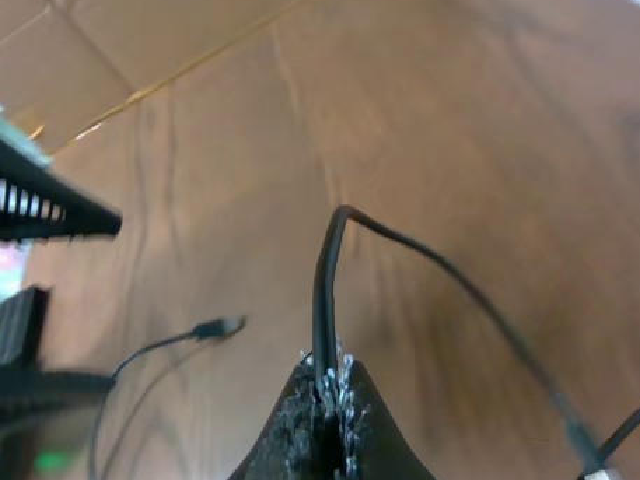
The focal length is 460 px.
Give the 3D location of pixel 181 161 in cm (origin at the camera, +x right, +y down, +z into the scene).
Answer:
(-19.0, -10.7, 62.2)

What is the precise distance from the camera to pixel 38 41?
0.711 meters

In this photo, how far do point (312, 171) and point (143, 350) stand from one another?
254mm

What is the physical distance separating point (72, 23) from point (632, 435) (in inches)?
33.45

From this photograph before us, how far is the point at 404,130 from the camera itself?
0.468 metres

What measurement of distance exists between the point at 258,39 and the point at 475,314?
0.588m

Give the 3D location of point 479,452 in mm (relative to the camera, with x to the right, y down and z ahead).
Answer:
(99, 132, 280)

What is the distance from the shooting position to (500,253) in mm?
348

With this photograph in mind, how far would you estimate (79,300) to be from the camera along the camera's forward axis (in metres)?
0.546

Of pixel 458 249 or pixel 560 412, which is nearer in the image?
pixel 560 412

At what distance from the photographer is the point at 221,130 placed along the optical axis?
62.1 centimetres

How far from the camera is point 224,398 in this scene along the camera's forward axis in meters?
0.382

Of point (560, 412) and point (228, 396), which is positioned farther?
point (228, 396)

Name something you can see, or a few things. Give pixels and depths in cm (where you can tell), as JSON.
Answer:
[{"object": "wooden worktop", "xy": [479, 144], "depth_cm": 41.6}, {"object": "black cable", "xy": [325, 276]}]

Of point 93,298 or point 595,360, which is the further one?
point 93,298

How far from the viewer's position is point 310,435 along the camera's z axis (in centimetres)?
7.0

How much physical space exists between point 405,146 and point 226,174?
0.228 meters

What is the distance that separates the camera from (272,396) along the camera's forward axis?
0.364 m
